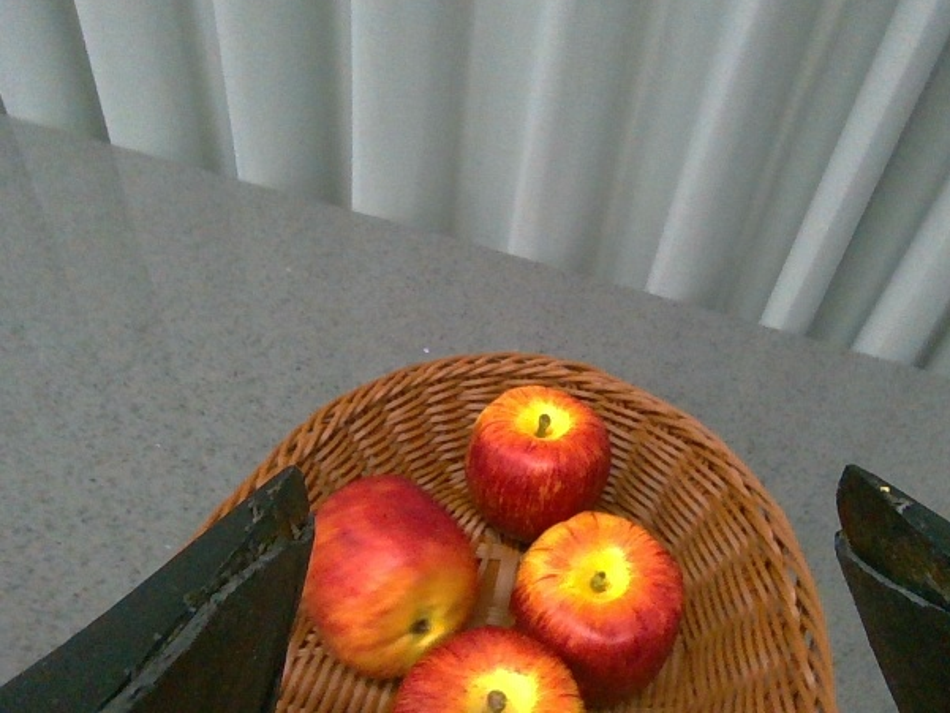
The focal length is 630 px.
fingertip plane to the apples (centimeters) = 14.3
